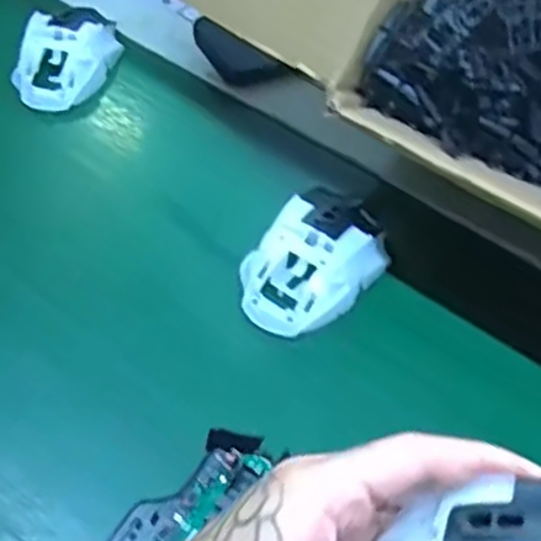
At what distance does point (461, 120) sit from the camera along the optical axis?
409 mm

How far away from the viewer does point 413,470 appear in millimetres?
266

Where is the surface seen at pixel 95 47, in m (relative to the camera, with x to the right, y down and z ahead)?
(-0.132, -0.167, 0.557)

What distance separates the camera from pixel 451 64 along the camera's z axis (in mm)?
409

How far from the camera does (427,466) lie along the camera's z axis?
26.8 centimetres

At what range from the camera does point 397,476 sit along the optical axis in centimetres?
26.4

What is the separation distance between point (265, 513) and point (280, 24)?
1.229ft

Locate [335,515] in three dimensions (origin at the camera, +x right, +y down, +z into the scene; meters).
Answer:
(0.020, 0.081, 0.255)

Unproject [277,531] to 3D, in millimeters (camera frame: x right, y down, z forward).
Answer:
(2, 84, 247)

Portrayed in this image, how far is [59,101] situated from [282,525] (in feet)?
1.291

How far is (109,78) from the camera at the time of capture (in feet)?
1.904

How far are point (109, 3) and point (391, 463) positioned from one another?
504 mm

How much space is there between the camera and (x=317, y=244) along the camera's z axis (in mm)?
453

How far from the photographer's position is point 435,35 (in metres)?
0.411

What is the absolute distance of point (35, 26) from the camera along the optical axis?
55.4cm
